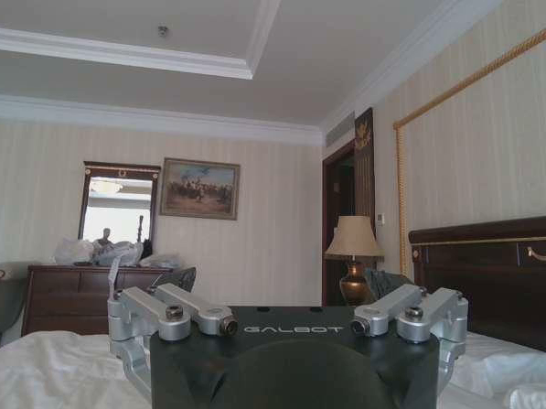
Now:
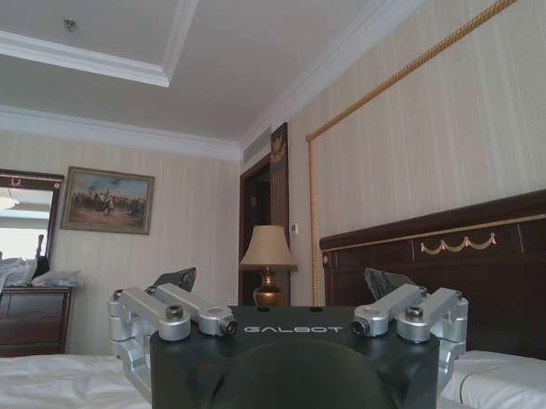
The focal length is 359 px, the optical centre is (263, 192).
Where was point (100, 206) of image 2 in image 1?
[192, 193]
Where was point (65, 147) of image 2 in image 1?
[160, 140]
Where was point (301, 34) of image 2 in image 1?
[389, 17]
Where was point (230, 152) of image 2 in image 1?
[312, 137]
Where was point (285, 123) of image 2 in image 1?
[370, 109]
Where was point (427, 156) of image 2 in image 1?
[538, 152]
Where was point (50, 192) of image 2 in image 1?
[150, 181]
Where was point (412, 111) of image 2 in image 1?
[520, 99]
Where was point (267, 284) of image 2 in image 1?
[353, 273]
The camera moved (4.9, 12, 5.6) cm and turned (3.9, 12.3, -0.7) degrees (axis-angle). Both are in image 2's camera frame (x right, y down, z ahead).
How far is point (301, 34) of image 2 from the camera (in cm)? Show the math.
In image 1: (389, 17)
Lens distortion: small
Without the rotation = (389, 17) rotated by (-3.9, -12.3, 0.7) degrees = (307, 55)
Parallax in y = 55 - 34 = 21 px
Pixels from centre = 55 - 192 = -137 px
Depth = (focal length · move down - pixels from centre · move ahead) / parallax = (359 · 12 - (-137) · 5.6) / 21 = (4308 - (-767.2)) / 21 = 5075.2 / 21 = 241.7 cm
